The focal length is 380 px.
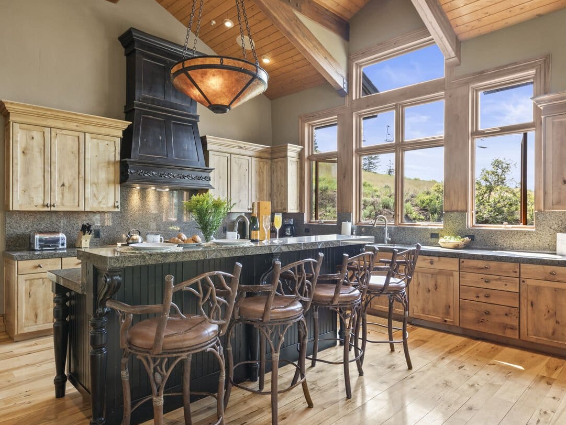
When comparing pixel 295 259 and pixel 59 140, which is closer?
pixel 295 259

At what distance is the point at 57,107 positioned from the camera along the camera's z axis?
185 inches

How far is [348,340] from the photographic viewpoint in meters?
2.80

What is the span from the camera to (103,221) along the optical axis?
504 cm

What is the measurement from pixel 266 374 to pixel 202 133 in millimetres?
4197

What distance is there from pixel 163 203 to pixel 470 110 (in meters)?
4.35

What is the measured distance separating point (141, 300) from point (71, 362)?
87 cm

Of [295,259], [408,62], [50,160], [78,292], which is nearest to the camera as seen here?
[78,292]

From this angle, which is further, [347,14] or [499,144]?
[347,14]

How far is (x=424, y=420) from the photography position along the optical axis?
2421 mm

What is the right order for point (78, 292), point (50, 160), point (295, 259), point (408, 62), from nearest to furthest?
point (78, 292)
point (295, 259)
point (50, 160)
point (408, 62)

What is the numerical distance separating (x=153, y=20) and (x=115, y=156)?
226 centimetres

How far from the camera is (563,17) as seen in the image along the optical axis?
13.1ft

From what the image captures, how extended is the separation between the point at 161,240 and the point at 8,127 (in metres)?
2.12

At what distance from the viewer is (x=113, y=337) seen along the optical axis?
2.33 m

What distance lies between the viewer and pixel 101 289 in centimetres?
212

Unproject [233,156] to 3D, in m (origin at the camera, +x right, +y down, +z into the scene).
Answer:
(-0.81, -0.91, 6.30)

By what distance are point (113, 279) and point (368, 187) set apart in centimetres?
445

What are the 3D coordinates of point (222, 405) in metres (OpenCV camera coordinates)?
(-0.32, 1.02, 2.01)

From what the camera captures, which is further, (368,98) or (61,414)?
(368,98)

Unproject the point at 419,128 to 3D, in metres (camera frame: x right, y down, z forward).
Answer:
(1.91, -1.17, 5.28)

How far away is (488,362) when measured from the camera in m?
3.39

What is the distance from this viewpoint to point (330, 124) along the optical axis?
254 inches
